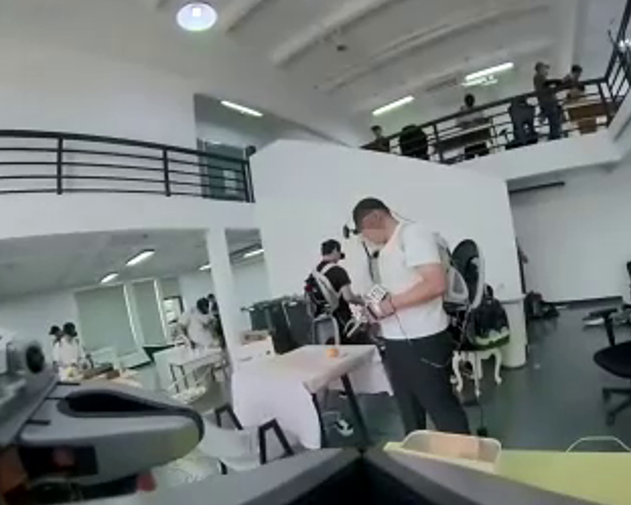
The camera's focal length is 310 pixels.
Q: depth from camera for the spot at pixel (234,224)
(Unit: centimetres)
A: About 501.0 cm.
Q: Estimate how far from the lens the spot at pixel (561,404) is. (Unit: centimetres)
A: It's 166.2 cm away.
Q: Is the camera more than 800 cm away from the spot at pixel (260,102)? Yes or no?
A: No.
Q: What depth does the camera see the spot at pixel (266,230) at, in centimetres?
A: About 519.9 cm.
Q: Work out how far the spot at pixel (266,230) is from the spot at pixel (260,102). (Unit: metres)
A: Straight line: 2.812 m.
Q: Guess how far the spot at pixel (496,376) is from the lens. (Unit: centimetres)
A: Its depth is about 232.7 cm.
